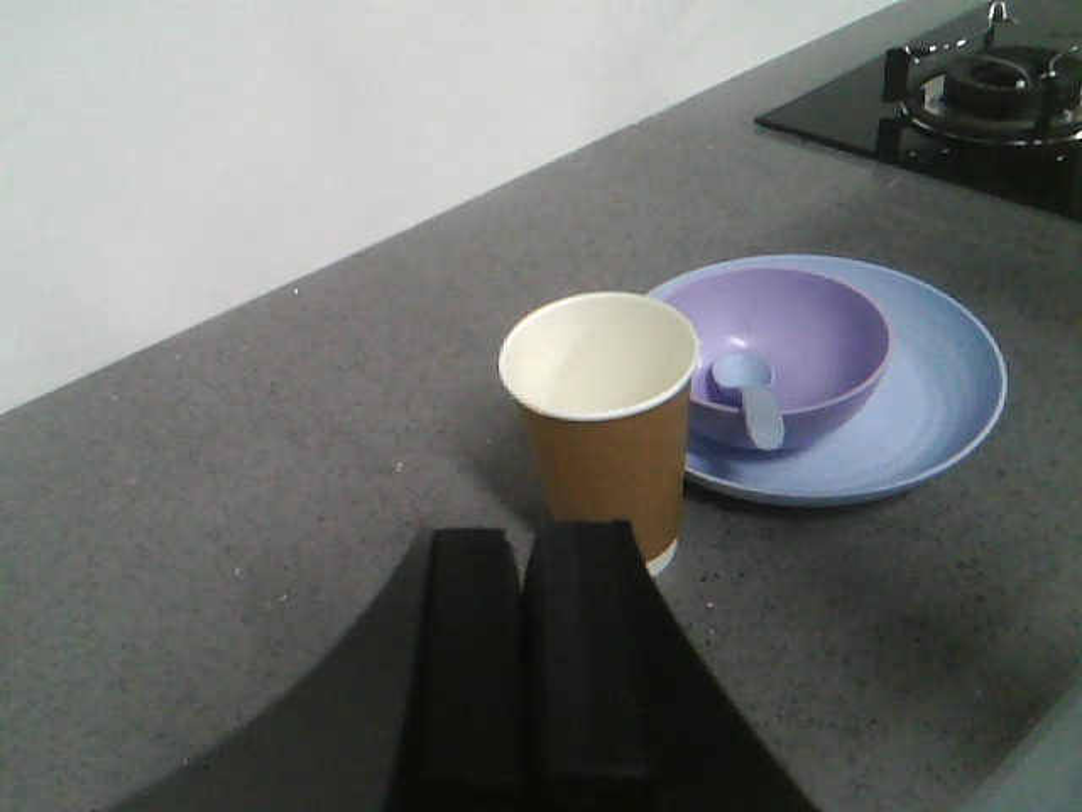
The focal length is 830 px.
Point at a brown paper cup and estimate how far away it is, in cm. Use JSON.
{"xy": [604, 425], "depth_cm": 34.3}
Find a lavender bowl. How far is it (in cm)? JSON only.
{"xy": [810, 337], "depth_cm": 51.2}
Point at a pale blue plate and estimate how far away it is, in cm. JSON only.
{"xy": [940, 366], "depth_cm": 49.7}
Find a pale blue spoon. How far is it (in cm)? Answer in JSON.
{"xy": [751, 396], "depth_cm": 42.2}
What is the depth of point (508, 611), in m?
0.097
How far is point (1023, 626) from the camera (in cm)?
37.4
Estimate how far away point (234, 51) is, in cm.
61.3
